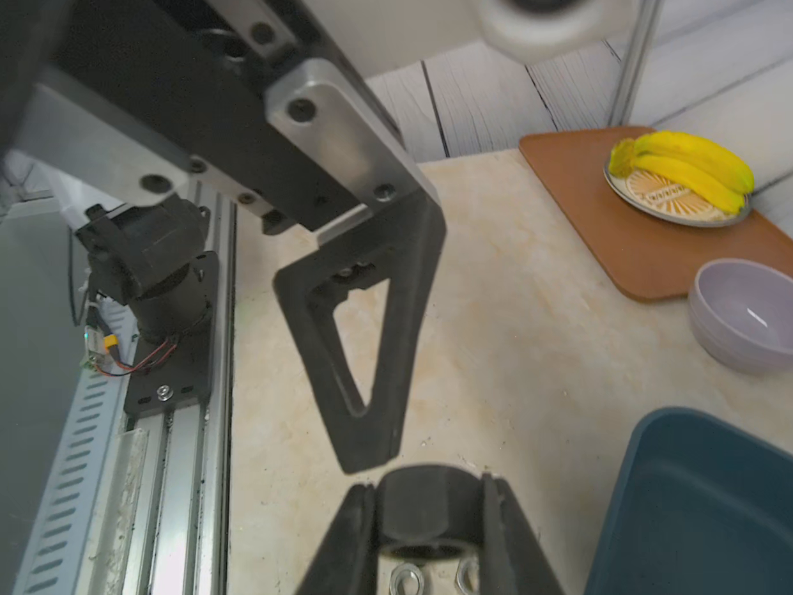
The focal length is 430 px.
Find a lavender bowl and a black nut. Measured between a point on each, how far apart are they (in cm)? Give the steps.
Lavender bowl: pixel (758, 319), depth ≈ 44.8 cm
Black nut: pixel (431, 498), depth ≈ 7.7 cm
Offset in the image plane ≈ 34.5 cm
Depth offset = 44.8 - 7.7 = 37.1 cm
Straight-line distance = √(offset in the image plane² + depth offset²) = √(34.5² + 37.1²) = 50.7 cm
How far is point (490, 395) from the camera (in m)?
0.398
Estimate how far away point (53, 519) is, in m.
0.315
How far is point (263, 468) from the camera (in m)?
0.352
